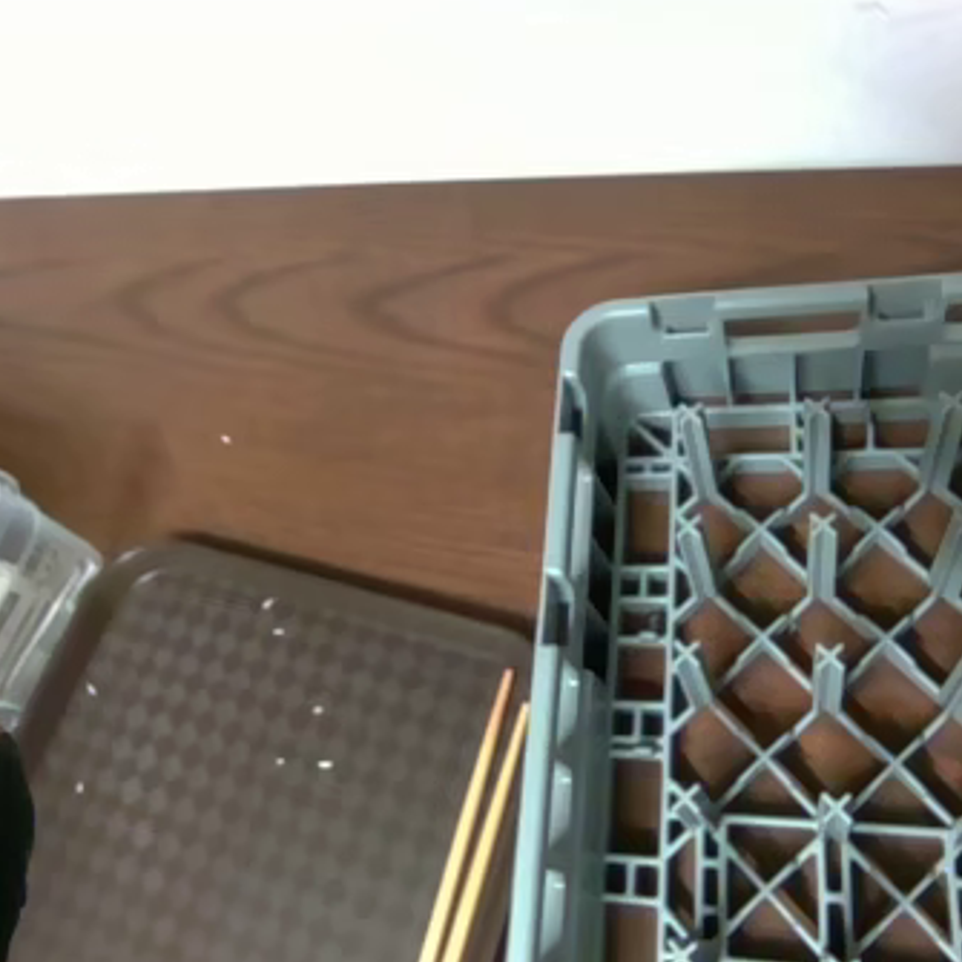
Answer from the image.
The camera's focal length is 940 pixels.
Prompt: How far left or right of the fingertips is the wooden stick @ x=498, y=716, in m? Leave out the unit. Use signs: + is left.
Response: 0.011

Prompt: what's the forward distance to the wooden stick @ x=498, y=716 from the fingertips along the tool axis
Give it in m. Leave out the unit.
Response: 0.293

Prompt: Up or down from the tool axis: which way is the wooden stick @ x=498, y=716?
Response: down

